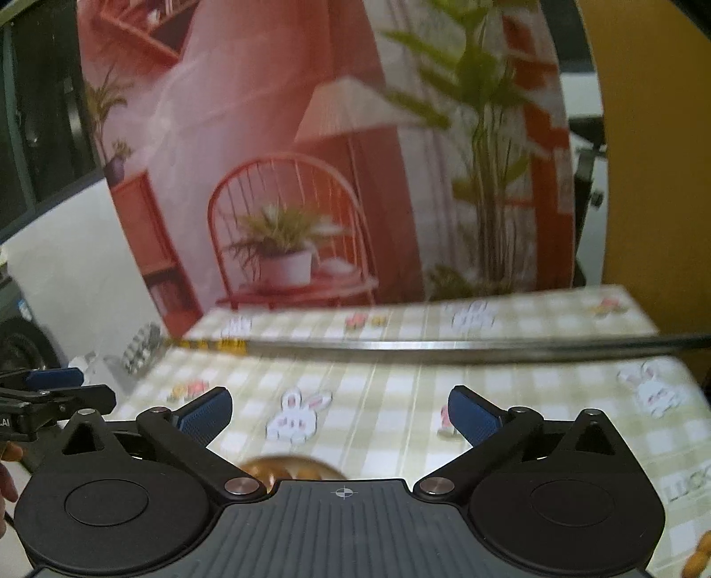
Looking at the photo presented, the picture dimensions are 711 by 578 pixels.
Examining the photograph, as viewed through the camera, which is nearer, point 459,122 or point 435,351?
point 435,351

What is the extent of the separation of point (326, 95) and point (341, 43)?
0.127m

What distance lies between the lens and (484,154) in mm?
598

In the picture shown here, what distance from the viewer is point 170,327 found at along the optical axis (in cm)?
101.5

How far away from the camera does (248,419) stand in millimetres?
428

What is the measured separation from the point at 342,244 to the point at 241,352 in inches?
14.03

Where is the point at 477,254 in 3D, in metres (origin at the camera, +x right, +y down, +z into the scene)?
(0.307, -0.130, 0.719)

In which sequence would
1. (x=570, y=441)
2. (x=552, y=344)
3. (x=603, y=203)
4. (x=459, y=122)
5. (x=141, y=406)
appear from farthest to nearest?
1. (x=603, y=203)
2. (x=459, y=122)
3. (x=141, y=406)
4. (x=552, y=344)
5. (x=570, y=441)

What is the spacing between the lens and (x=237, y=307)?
0.928 m

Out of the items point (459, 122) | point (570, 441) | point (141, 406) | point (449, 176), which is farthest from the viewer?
point (449, 176)

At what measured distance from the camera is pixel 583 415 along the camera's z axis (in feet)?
0.246

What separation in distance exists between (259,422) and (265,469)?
0.460 feet

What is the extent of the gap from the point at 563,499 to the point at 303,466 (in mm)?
316

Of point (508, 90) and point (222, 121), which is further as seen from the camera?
point (222, 121)

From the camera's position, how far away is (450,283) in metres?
0.771

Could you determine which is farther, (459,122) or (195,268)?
(195,268)

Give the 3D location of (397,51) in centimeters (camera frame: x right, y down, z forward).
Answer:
(10.8, -52.5, 51.6)

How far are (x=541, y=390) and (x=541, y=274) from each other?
45.5 cm

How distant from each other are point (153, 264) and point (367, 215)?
0.666 m

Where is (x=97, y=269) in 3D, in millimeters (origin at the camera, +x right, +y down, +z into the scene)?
(-1089, -184, 1161)

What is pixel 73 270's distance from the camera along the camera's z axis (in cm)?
111.0

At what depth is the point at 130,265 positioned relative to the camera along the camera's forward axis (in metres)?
1.214

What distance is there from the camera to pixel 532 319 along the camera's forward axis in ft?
1.552
